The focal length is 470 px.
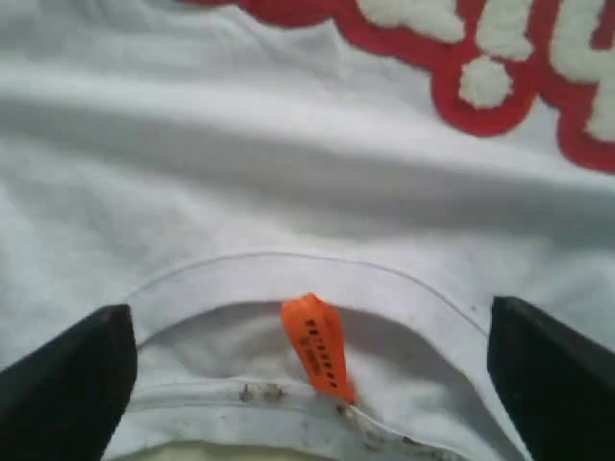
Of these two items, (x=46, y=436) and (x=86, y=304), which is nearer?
(x=46, y=436)

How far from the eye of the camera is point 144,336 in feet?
0.617

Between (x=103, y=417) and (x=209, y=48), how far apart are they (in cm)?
13.2

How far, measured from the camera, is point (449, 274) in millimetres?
185

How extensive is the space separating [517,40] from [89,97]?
166mm

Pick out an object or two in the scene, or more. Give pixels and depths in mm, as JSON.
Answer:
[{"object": "orange neck tag", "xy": [317, 347], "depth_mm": 184}, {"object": "letters", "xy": [480, 49], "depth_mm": 182}]

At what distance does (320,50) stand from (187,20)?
0.172 feet

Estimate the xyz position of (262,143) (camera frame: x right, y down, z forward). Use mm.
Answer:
(-17, -26, 185)

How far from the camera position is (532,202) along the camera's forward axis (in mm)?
183

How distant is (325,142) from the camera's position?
0.184 m

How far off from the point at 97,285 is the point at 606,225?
0.655 feet

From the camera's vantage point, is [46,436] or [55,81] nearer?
[46,436]

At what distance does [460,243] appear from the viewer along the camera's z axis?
0.184 meters

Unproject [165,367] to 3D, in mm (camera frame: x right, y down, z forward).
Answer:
(-55, 63, 188)

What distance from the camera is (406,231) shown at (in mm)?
184

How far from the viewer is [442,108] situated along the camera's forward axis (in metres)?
0.183

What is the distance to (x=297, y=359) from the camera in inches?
7.32
